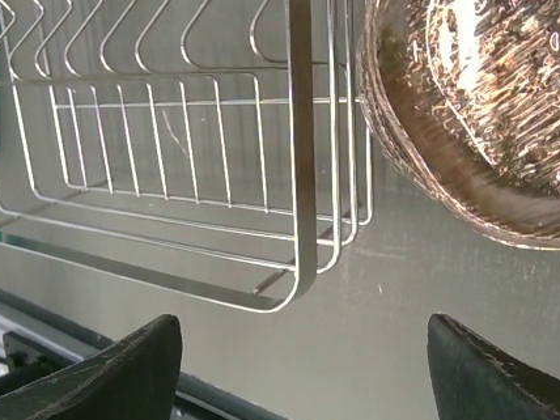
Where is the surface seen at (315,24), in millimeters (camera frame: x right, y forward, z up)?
(20, 293, 103)

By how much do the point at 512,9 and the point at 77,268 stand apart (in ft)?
1.427

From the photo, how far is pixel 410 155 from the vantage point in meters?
0.232

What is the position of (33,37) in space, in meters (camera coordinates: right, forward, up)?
(-0.208, 0.460, 0.145)

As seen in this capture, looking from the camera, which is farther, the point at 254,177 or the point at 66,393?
the point at 254,177

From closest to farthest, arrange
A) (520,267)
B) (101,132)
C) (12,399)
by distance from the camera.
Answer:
(12,399) < (520,267) < (101,132)

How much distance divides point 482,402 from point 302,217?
0.334 ft

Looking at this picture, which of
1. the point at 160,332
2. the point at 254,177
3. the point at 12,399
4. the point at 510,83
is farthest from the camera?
the point at 254,177

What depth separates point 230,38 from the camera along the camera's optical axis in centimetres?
33.1

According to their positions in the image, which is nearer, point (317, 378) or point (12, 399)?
point (12, 399)

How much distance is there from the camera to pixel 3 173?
1.790 feet

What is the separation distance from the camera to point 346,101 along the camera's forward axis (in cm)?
28.9

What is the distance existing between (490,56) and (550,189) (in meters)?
0.060

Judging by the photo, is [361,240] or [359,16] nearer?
[359,16]

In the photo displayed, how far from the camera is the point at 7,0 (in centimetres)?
47.2

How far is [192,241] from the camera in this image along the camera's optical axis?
39.2cm

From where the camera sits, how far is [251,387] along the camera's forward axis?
1.271 feet

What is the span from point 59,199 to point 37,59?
122mm

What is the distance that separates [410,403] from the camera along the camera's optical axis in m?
0.303

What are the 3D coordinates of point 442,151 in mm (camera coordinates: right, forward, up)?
(72, 226, 26)

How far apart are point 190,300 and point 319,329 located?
123 millimetres

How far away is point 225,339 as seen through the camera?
1.294 feet

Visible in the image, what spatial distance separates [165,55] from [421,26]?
0.207 metres
